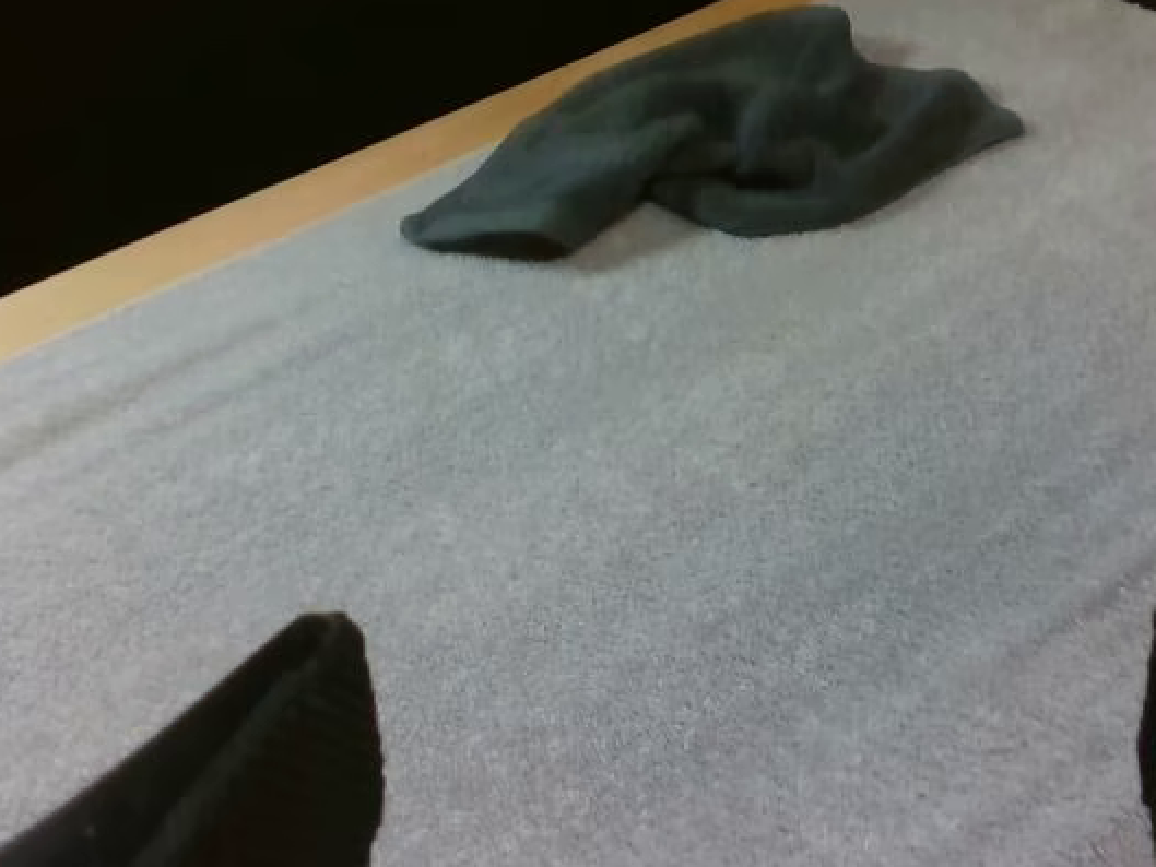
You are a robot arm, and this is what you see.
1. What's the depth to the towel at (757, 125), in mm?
679 millimeters.
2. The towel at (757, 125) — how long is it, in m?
0.270 meters.
